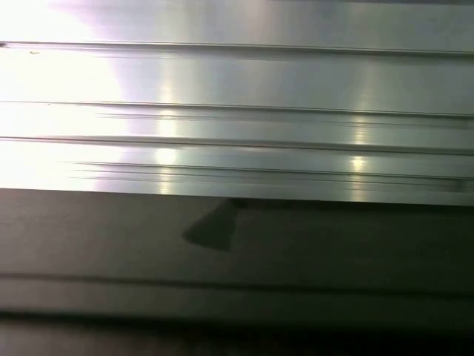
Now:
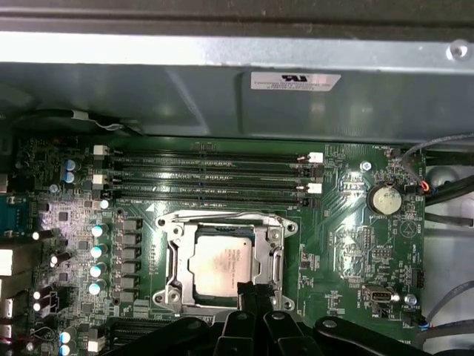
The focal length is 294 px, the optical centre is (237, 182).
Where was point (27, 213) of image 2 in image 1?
out of view
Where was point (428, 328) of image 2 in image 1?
out of view
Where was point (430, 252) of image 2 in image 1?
out of view
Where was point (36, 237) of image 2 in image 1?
out of view
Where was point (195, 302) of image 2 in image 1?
out of view
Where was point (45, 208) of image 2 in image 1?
out of view
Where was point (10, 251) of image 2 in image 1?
out of view
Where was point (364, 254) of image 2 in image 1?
out of view
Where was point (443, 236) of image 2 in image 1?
out of view
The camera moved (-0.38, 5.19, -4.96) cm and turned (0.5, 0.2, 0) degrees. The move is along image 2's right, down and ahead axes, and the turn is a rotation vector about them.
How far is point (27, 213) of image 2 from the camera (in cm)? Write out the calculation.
Match in image 1: out of view, so can't triangulate
Estimated depth ≈ 21.5 cm
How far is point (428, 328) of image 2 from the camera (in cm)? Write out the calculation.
Match in image 1: out of view, so can't triangulate
Estimated depth ≈ 18.7 cm
